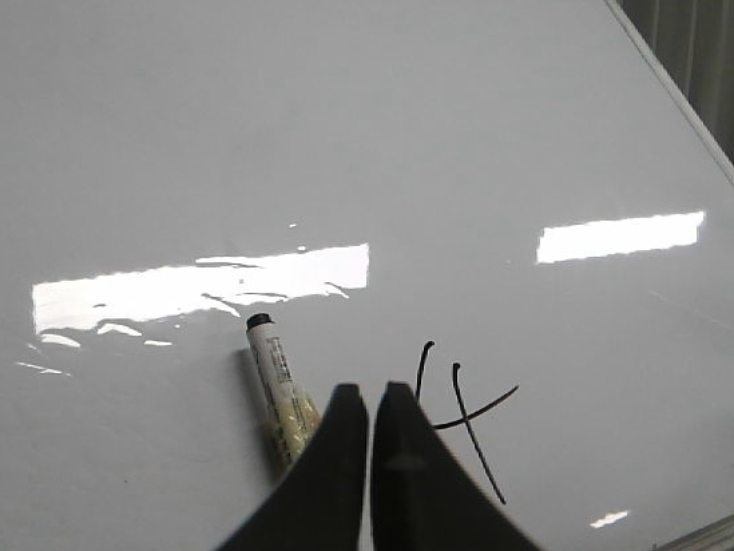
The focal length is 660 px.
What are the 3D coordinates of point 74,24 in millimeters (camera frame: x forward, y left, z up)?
(416, 186, 159)

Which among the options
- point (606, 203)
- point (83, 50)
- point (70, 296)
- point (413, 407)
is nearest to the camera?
point (413, 407)

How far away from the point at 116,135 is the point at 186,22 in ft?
0.373

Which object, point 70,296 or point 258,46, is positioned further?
point 258,46

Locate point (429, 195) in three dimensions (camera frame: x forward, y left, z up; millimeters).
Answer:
(467, -45, 57)

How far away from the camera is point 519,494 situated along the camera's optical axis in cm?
38.4

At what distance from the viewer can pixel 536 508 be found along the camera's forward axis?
38.4cm

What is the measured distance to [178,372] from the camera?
0.346 meters

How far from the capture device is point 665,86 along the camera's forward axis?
2.157 ft

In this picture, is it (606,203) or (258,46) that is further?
(606,203)

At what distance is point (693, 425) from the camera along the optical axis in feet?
1.494

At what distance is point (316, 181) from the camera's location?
0.436 m

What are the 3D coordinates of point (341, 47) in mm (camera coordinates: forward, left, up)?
(504, 20, 177)

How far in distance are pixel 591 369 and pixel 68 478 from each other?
320 mm

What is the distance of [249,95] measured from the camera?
0.446 meters

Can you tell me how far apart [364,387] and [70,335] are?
0.158 meters

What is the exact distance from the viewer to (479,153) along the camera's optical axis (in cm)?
50.7

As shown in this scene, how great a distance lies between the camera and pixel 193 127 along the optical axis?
417 mm

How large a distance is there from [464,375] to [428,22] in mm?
318

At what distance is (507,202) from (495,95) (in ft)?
0.360

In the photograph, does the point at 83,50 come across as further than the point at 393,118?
No

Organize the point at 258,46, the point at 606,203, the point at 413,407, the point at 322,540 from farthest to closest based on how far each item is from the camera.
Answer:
the point at 606,203 → the point at 258,46 → the point at 413,407 → the point at 322,540

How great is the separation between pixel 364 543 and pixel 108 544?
24.5cm
